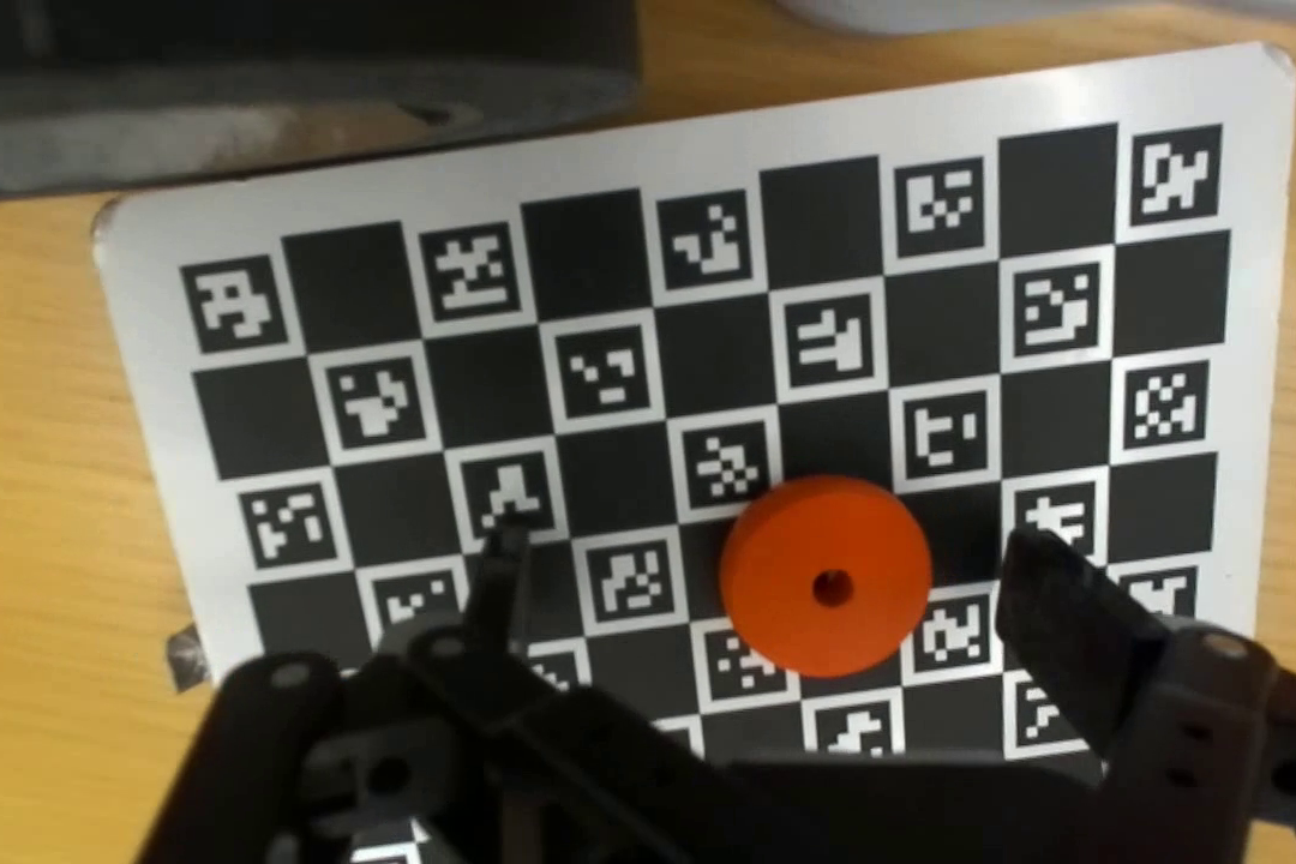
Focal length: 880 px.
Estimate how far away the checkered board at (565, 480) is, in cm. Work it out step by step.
Real size ≈ 20.0 cm
Opposite edges: (171, 534), (1271, 385)
Size in pixels = sqrt((1271 - 171)^2 + (534 - 385)^2) = 1110 px
Depth = focal length * real size / size in pixels = 880 * 20.0 / 1110 = 15.9 cm
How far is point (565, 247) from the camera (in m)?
0.15
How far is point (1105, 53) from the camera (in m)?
0.15
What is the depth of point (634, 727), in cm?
9.1
